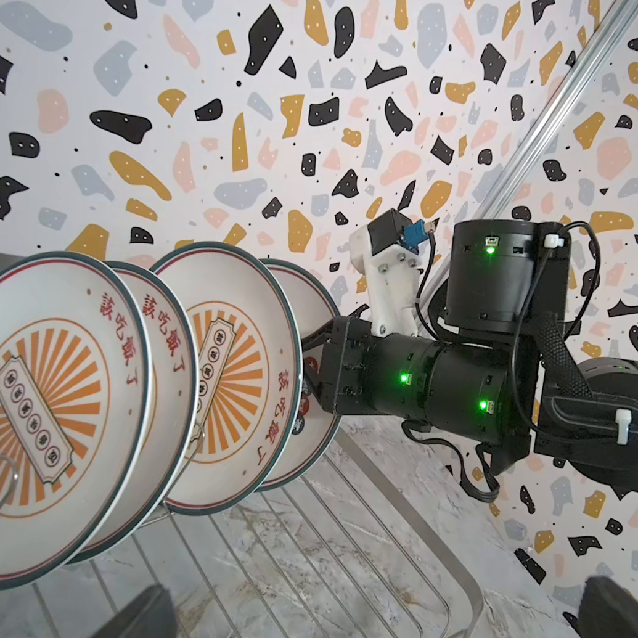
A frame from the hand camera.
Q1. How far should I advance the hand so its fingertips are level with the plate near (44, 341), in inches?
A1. About 7.2in along the axis.

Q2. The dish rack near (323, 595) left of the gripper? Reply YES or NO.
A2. YES

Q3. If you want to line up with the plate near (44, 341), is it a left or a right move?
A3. Easy: left.

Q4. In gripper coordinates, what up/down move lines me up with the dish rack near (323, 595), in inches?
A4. It's 10.1in down in the gripper's frame.

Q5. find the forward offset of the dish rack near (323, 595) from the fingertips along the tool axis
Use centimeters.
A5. Approximately 19.6cm.

